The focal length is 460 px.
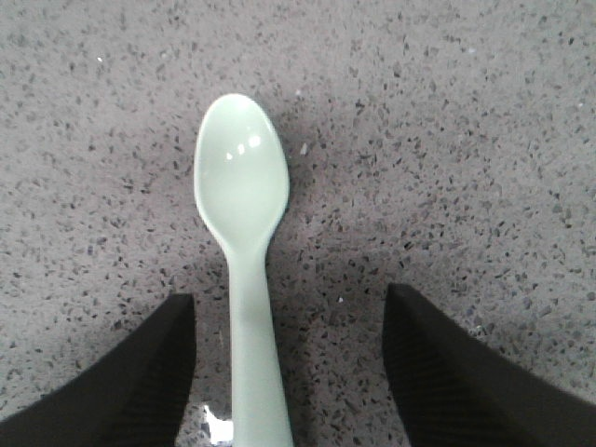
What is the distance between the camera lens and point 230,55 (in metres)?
0.17

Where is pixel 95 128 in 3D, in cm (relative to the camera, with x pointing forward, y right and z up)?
(17.0, -7.1, 2.7)

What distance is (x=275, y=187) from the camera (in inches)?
6.11

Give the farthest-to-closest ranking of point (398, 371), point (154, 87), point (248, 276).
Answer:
1. point (154, 87)
2. point (248, 276)
3. point (398, 371)

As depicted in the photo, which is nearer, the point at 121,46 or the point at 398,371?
the point at 398,371

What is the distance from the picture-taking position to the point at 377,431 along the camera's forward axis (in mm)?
145

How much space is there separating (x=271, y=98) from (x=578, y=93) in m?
0.11

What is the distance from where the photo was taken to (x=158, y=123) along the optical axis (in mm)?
169

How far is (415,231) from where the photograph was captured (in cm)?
15.5

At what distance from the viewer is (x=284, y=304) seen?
155 mm

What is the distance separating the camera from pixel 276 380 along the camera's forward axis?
14.5cm

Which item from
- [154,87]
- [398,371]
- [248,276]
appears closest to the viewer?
[398,371]

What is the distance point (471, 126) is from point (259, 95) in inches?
2.98

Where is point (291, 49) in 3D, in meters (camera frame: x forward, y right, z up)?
(0.170, 0.001, 0.056)

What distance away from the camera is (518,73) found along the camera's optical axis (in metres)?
0.16

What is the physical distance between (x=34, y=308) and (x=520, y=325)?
0.535 feet

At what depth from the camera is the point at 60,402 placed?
2.70 inches

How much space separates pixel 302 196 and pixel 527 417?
105mm

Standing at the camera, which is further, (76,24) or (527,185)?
(76,24)

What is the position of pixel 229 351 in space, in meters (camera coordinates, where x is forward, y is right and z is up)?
(0.154, -0.019, -0.050)

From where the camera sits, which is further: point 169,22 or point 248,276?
point 169,22

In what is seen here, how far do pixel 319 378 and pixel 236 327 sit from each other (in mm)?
32

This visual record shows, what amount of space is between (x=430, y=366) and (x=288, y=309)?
0.07 meters
